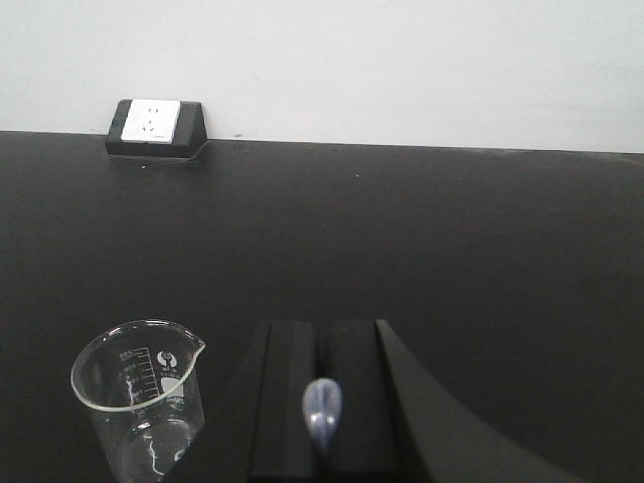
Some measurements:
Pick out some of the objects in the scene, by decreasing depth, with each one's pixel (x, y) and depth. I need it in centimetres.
black and white power outlet: [139, 128]; 82.1 cm
glass beaker: [137, 380]; 36.4 cm

